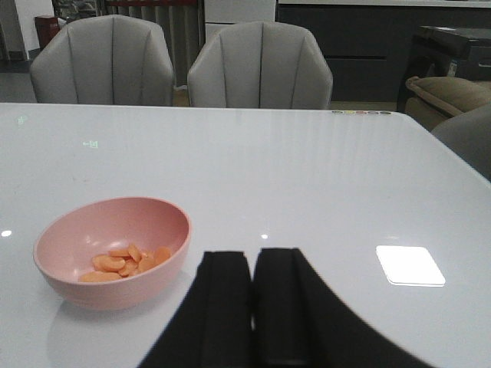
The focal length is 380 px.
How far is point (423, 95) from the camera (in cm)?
150.6
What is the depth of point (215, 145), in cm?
69.9
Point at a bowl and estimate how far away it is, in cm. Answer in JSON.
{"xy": [101, 226], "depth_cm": 39.2}
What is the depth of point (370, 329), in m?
0.077
